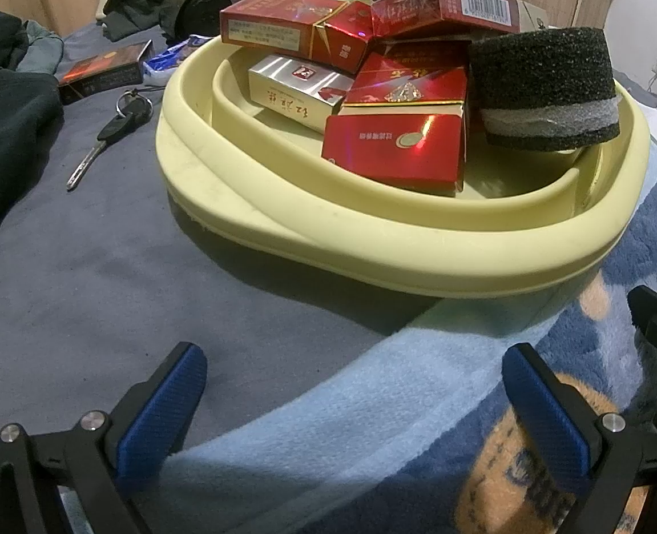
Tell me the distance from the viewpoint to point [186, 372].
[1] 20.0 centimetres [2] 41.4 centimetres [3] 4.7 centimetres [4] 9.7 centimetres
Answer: [4] 9.7 centimetres
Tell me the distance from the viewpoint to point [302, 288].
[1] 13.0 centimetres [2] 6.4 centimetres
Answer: [1] 13.0 centimetres
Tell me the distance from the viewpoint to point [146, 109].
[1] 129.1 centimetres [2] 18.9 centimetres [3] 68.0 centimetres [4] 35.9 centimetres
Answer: [2] 18.9 centimetres
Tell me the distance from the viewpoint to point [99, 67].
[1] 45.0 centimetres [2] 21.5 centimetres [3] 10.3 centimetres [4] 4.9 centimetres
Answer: [2] 21.5 centimetres
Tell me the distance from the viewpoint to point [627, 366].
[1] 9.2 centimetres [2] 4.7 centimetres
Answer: [1] 9.2 centimetres
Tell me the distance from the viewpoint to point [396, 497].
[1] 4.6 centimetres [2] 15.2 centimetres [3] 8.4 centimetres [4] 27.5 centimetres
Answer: [3] 8.4 centimetres
